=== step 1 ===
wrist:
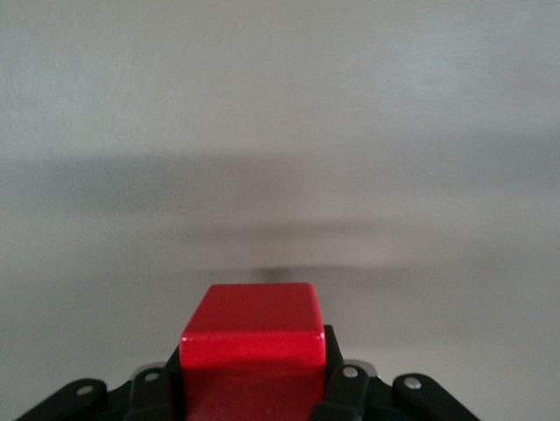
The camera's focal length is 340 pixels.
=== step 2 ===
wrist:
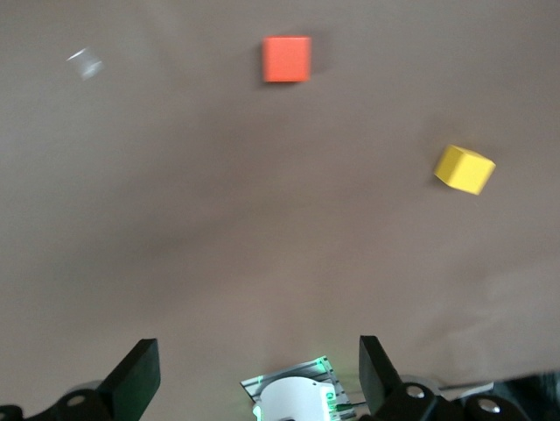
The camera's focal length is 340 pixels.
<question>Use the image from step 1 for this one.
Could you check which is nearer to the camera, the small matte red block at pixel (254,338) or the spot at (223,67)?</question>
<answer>the small matte red block at pixel (254,338)</answer>
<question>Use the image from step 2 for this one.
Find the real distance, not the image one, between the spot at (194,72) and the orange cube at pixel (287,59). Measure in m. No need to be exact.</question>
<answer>0.13 m</answer>
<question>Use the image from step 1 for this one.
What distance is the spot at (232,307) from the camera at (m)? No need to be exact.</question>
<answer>0.13 m</answer>
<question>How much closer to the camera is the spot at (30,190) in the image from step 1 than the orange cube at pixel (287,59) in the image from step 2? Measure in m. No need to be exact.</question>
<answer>0.23 m</answer>
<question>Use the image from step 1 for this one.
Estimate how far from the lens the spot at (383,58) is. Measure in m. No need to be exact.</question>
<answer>0.16 m</answer>
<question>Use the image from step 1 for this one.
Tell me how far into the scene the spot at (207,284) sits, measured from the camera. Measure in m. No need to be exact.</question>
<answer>0.19 m</answer>
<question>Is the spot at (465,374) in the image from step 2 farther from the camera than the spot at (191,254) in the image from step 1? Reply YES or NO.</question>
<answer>YES</answer>
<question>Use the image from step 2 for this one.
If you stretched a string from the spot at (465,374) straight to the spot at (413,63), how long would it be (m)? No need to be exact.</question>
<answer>0.67 m</answer>
